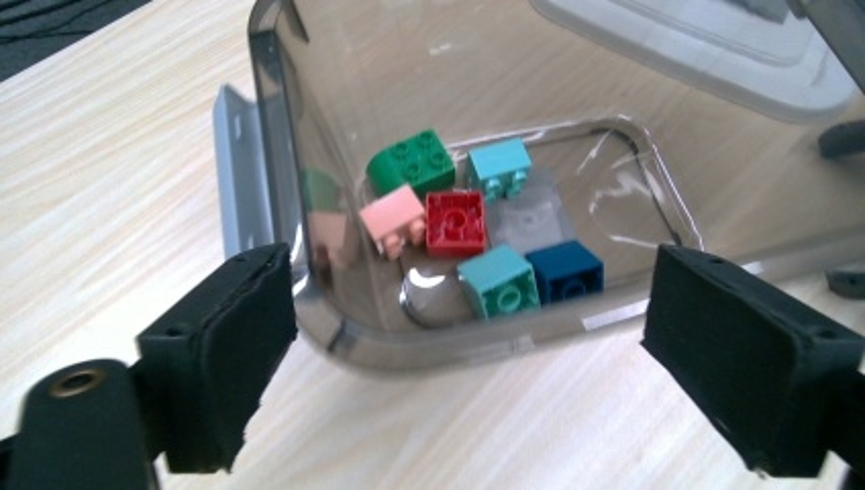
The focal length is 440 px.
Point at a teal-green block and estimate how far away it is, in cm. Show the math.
Position in the image: (415, 164)
Opposite edges: (374, 187), (447, 155)
Span in pixels = √((447 − 374)² + (187 − 155)²) = 80 px
Real span ≈ 4.8 cm
Depth = focal length × real span ÷ span in pixels = 440 × 4.8 ÷ 80 = 26.4 cm
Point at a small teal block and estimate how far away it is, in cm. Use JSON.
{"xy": [500, 160], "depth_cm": 24.9}
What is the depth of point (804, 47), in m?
0.31
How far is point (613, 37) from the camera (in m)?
0.32
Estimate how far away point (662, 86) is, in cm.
31.3
